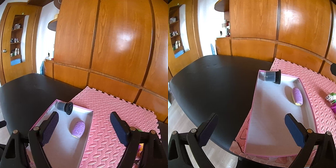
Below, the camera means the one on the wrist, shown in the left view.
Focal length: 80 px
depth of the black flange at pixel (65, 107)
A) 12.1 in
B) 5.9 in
A
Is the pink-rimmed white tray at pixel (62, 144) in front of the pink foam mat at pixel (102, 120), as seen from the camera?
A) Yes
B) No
A
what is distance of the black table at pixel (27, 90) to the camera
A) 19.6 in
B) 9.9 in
A
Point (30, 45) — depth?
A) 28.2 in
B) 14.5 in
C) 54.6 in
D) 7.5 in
C
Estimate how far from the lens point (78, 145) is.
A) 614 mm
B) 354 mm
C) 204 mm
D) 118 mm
C
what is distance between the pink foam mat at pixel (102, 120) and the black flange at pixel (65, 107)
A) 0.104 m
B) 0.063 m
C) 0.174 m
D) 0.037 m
C
